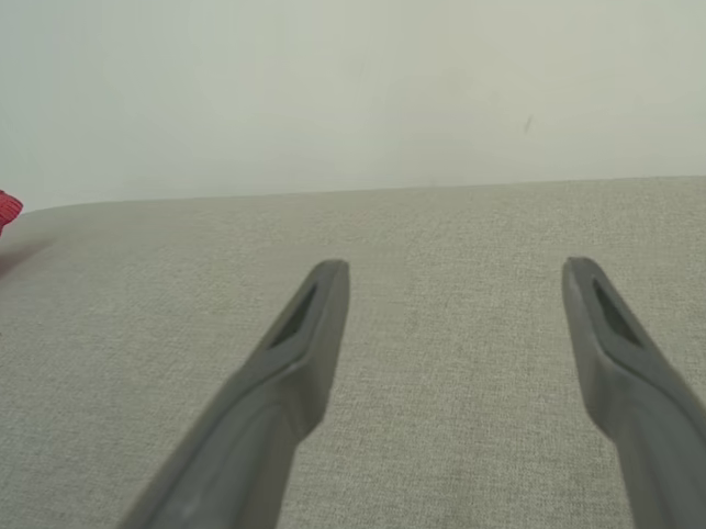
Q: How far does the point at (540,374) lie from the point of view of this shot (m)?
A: 0.223 meters.
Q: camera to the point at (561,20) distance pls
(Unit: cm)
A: 46.1 centimeters.
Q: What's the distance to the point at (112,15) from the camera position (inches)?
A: 25.7 inches.
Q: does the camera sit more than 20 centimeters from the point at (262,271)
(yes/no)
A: Yes.
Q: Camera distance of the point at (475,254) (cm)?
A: 31.6 centimeters.
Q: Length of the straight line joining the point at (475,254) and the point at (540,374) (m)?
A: 0.108 meters.
